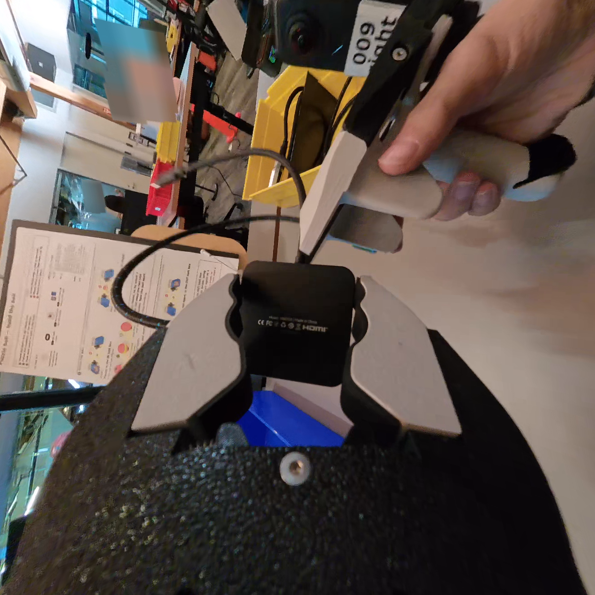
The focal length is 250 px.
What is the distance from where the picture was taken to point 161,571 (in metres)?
0.038

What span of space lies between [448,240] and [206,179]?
4512 millimetres

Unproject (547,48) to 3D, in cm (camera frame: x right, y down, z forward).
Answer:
(10.7, -10.6, 10.6)

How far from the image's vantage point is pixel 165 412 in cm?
6.3

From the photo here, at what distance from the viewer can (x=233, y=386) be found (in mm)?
69

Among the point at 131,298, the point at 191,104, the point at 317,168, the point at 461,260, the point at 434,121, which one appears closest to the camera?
the point at 434,121

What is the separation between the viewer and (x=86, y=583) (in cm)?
3.6

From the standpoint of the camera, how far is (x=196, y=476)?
1.89 inches

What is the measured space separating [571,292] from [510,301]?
40mm

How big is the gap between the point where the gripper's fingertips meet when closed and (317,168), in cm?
25.5

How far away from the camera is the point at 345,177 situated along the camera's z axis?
0.372ft

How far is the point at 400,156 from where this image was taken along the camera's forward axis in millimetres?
112

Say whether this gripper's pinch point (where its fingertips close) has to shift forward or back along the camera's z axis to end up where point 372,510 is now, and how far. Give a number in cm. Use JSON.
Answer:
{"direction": "back", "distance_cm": 9.9}

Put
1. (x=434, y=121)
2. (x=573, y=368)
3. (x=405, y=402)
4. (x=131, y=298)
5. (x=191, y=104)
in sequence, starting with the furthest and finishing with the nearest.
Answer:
(x=191, y=104)
(x=131, y=298)
(x=573, y=368)
(x=434, y=121)
(x=405, y=402)

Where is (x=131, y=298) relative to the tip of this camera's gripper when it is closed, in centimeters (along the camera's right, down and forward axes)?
(-32.8, 1.3, 35.0)

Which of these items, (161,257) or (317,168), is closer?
(317,168)

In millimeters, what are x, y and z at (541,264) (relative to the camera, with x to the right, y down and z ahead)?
(216, -29, 221)

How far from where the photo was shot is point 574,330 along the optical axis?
7.89 inches

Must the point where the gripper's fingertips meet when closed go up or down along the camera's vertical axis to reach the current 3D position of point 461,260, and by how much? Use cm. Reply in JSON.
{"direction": "up", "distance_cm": 3.0}

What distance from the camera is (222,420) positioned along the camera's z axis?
6.8cm

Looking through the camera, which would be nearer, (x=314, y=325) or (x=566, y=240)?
(x=314, y=325)

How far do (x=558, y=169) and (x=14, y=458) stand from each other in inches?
292.97

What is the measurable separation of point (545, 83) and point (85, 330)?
0.669 metres

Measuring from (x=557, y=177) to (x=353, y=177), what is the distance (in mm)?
122

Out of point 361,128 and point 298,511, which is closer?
point 298,511

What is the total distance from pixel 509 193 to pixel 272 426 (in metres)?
0.359

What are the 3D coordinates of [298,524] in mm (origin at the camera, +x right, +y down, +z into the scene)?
(0, 38, 42)
